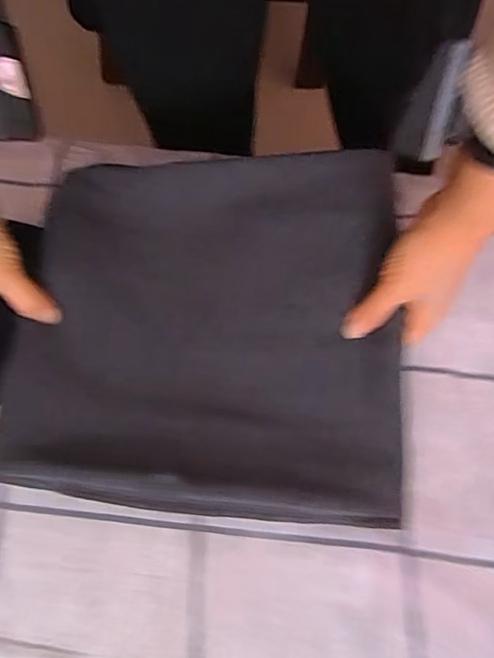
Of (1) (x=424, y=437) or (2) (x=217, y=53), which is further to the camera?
(2) (x=217, y=53)

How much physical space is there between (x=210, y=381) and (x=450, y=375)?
20.6cm

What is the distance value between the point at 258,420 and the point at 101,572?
16.1cm

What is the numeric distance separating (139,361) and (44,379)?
0.235 ft

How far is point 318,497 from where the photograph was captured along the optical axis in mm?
372

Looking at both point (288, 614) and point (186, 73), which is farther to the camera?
point (186, 73)

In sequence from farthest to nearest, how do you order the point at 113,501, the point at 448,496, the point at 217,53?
1. the point at 217,53
2. the point at 448,496
3. the point at 113,501

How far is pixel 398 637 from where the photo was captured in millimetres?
376

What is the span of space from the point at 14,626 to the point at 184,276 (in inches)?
11.45

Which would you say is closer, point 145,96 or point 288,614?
point 288,614

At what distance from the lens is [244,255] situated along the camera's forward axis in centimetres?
44.8

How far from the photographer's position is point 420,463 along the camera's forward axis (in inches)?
16.58

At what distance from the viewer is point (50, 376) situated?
372mm

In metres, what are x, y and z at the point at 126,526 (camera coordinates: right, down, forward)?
(-0.091, 0.149, 0.391)

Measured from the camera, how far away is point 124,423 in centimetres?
38.1

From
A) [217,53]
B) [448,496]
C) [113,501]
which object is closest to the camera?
[113,501]

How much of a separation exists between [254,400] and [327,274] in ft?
0.392

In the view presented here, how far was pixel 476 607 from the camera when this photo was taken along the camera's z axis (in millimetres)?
383

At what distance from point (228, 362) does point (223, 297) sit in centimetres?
5.7

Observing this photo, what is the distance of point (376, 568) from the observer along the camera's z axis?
39.2 cm

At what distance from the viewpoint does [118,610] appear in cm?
37.5

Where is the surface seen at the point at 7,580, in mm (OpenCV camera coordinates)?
(-177, 187, 378)

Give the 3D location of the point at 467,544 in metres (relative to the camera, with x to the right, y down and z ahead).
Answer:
(0.163, 0.160, 0.401)
